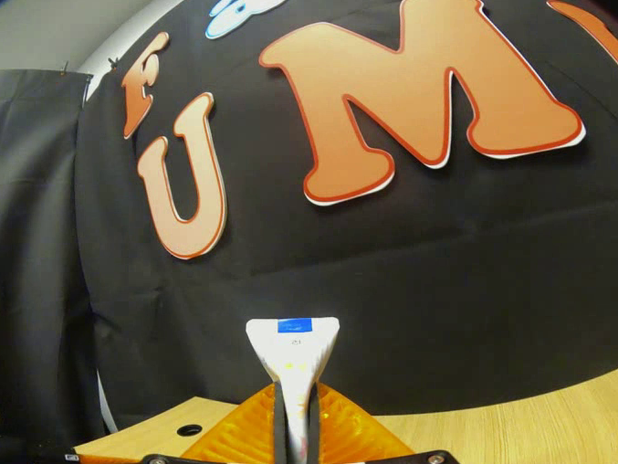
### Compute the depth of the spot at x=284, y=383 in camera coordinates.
It's roughly 11.9 centimeters from the lens.

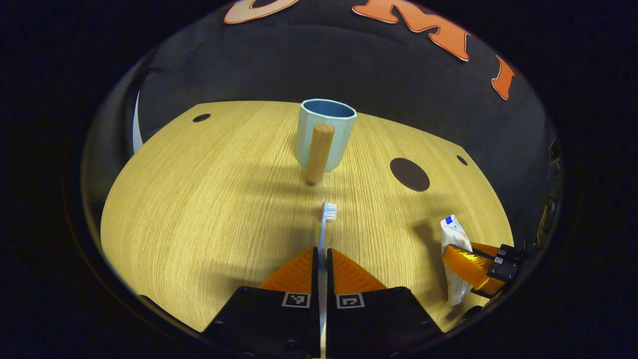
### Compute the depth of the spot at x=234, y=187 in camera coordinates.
It's roughly 21.3 centimeters from the lens.

